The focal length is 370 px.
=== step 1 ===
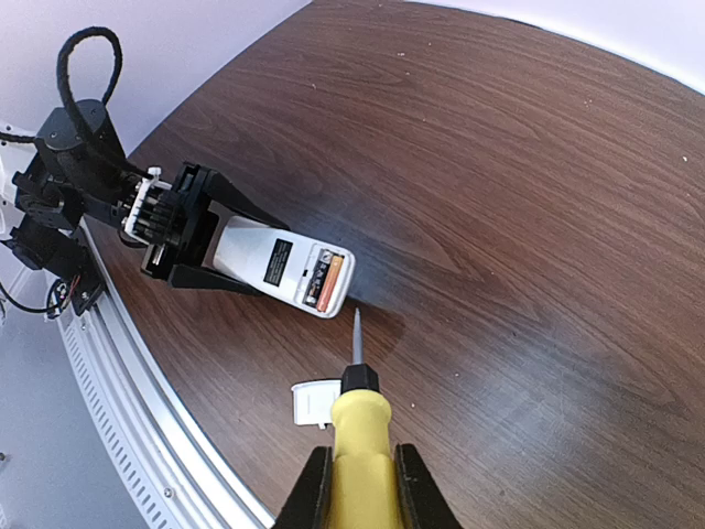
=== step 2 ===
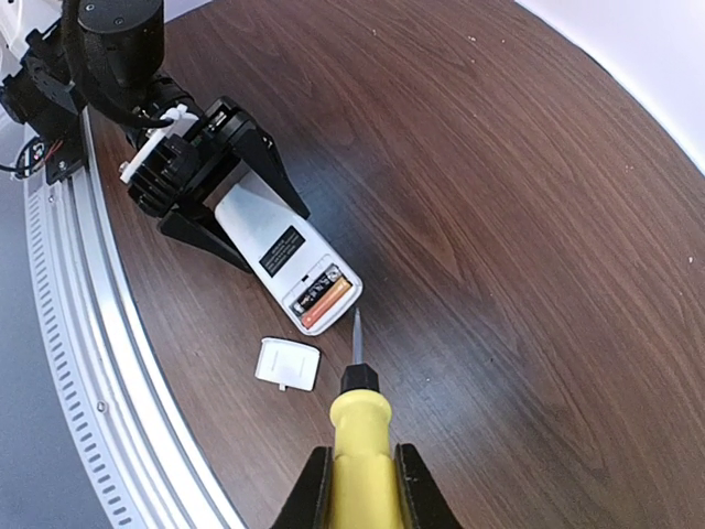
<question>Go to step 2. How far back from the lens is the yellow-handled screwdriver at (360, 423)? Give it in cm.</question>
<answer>Depth: 9.5 cm.</answer>
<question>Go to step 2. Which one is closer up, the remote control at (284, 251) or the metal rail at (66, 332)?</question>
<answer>The remote control is closer to the camera.</answer>
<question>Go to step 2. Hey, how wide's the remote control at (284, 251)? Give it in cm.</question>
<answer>It measures about 5.2 cm.</answer>
